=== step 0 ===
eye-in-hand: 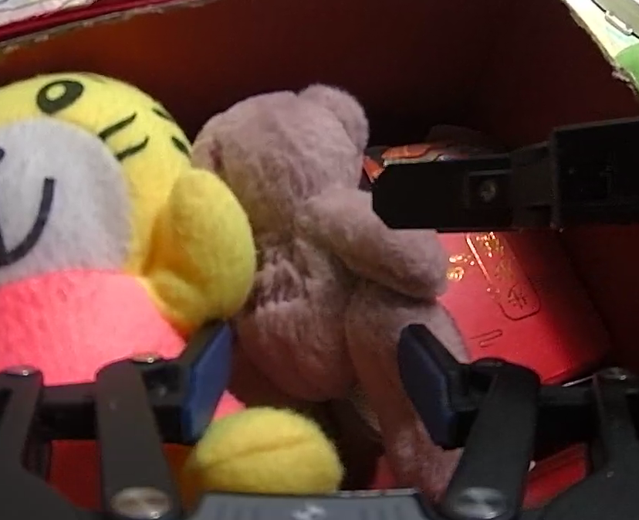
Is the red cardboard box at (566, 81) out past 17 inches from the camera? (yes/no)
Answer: No
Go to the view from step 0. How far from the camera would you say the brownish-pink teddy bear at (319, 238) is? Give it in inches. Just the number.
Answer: 6.6
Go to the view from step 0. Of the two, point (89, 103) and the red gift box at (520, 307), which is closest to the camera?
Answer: point (89, 103)
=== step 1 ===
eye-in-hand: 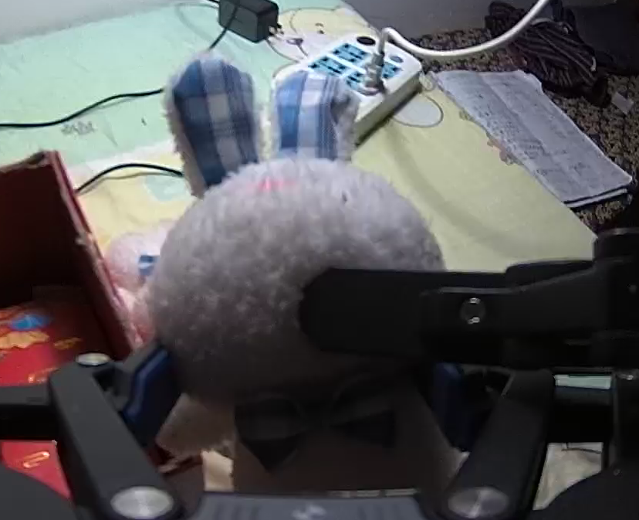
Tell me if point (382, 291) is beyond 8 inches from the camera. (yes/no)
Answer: No
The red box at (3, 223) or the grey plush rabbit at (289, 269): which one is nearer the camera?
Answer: grey plush rabbit
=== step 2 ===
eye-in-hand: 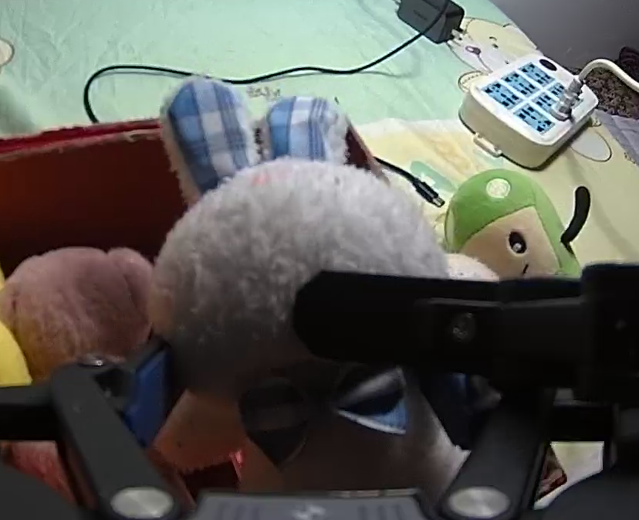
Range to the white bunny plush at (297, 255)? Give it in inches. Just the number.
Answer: 4.5
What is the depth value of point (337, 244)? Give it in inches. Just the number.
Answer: 4.6
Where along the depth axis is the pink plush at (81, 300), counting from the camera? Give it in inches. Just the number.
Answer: 7.9
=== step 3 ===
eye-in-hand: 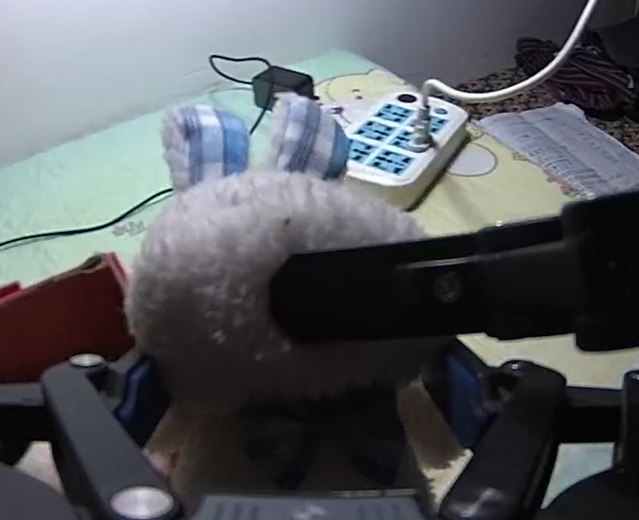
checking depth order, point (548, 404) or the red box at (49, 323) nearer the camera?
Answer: point (548, 404)
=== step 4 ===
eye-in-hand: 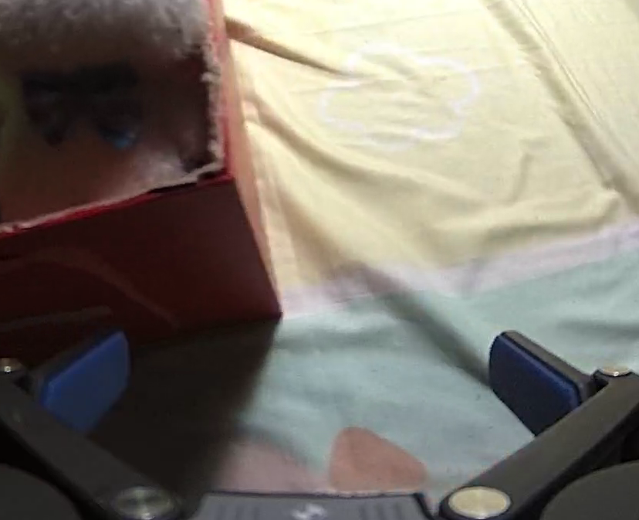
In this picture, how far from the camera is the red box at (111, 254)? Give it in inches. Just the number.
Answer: 7.2
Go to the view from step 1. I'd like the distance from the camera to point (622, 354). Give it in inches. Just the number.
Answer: 2.8
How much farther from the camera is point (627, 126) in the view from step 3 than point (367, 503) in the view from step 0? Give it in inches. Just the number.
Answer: 31.5
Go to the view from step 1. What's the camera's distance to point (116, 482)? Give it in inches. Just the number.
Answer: 2.6
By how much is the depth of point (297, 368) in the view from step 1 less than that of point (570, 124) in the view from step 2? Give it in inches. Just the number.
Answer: 15.4
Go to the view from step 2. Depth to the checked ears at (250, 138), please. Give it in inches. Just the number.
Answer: 6.2
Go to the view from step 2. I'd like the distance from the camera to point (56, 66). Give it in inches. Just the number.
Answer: 17.3
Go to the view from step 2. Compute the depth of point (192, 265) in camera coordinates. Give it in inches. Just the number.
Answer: 4.7
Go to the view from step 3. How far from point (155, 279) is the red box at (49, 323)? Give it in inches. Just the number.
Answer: 7.8
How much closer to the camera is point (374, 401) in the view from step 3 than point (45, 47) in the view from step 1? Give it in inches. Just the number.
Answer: 17.4
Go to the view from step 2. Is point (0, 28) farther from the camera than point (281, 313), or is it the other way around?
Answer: point (0, 28)
